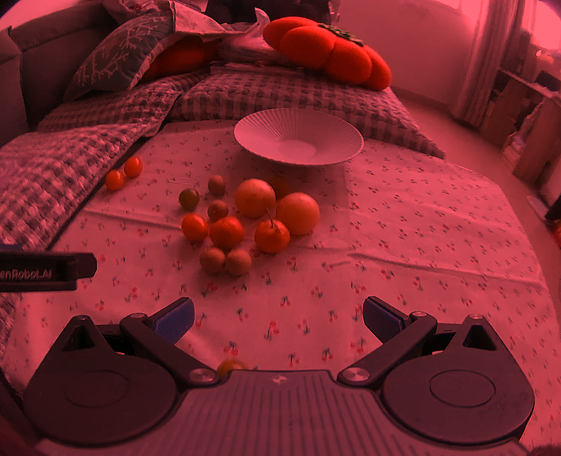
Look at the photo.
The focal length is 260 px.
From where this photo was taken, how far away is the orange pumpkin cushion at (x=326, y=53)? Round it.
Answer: About 48 centimeters
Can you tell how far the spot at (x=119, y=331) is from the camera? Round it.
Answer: About 8 centimeters
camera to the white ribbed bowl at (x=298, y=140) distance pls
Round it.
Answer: About 45 centimeters
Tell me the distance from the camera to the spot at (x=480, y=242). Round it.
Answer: About 32 centimeters
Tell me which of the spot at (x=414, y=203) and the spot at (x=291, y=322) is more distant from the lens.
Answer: The spot at (x=414, y=203)
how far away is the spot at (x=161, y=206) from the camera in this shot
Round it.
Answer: About 33 centimeters
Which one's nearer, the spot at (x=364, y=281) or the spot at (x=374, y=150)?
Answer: The spot at (x=364, y=281)
